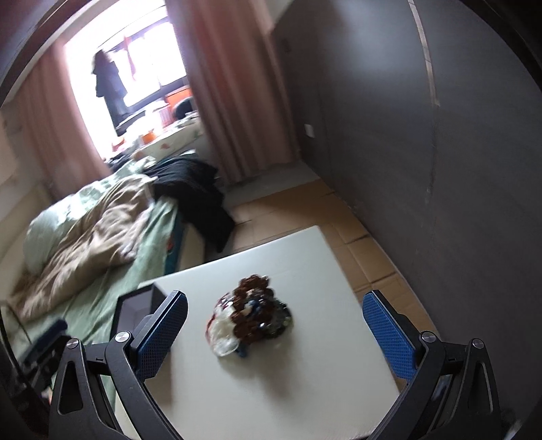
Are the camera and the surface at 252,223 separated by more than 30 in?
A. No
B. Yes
B.

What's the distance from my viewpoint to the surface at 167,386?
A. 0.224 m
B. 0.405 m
A.

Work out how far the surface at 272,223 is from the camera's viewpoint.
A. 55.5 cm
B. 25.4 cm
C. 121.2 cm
C.

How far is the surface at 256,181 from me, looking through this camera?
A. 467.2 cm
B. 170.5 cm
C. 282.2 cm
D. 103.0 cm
B.

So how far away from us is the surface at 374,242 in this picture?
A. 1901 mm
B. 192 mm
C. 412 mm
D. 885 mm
D.

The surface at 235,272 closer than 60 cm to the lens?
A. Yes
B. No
A.

